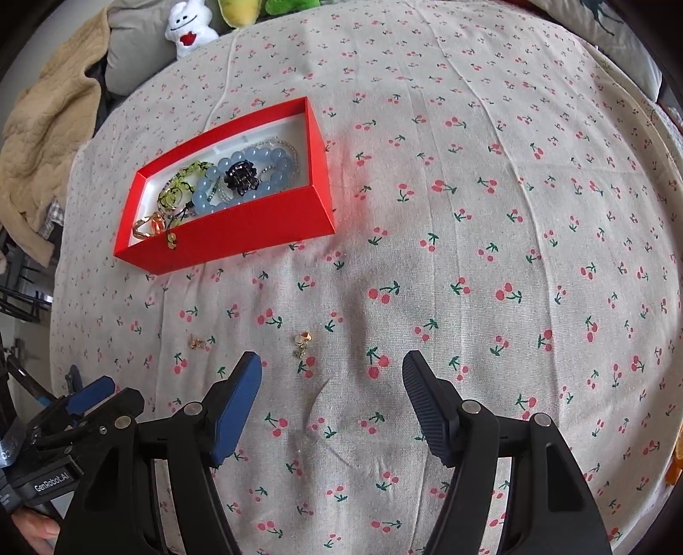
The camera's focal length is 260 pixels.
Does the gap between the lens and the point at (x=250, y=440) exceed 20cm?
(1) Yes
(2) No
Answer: (2) No
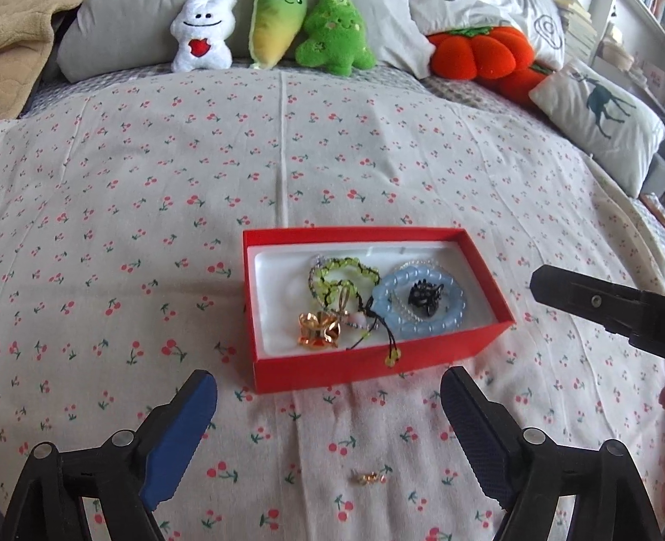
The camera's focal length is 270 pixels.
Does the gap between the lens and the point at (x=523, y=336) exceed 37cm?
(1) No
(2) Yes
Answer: (1) No
